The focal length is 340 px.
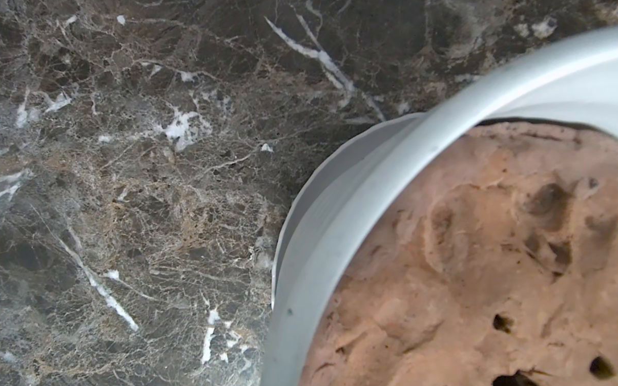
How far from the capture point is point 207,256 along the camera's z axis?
0.796 feet

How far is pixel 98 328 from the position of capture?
23.3 cm

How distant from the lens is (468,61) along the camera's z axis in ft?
0.870

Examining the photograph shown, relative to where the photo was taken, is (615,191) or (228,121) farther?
(228,121)

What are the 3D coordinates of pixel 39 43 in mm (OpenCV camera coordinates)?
(-196, -101, 238)

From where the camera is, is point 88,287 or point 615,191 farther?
point 88,287

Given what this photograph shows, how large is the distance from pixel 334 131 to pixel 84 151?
0.181 metres

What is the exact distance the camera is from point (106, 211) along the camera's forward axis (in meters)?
0.237

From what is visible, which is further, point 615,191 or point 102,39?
point 102,39

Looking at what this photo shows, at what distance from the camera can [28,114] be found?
0.772 feet

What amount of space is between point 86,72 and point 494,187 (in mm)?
265

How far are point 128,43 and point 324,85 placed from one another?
5.66 inches

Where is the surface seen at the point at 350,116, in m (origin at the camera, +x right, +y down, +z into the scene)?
(0.027, -0.050, 0.256)

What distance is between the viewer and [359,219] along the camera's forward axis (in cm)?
7.7

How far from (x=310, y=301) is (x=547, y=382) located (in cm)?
9.2

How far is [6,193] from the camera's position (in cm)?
23.1

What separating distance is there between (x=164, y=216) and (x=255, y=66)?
0.121 metres

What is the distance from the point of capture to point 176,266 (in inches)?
9.46

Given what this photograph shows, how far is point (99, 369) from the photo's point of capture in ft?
0.762

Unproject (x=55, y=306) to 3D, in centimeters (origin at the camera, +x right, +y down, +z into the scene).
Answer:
(-18.8, 7.9, 23.1)

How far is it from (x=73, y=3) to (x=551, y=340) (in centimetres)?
32.6
